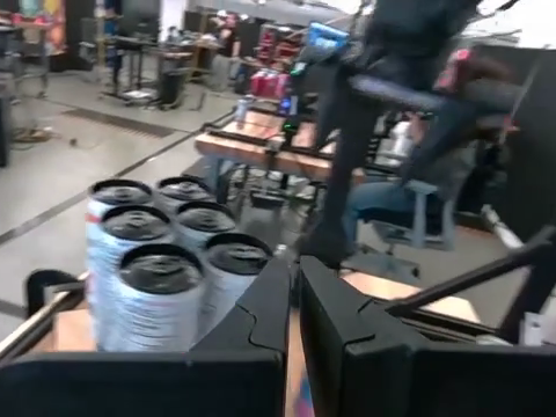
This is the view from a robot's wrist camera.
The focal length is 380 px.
Q1. distance camera the surface at [89, 172]
A1. 338 cm

Q2. How far do you reckon the surface at [50, 39] is from the surface at [167, 60]?
A2. 189 cm

Q3. distance camera the surface at [50, 39]
A3. 534 cm

Q4. Tell me the distance from the viewpoint to the surface at [138, 330].
A4. 21 cm

Q5. Work out how far the surface at [185, 73] is from the camera's viewpoint.
A5. 523 cm

Q6. What distance separates the surface at [431, 291] from the camera?
A6. 68 cm

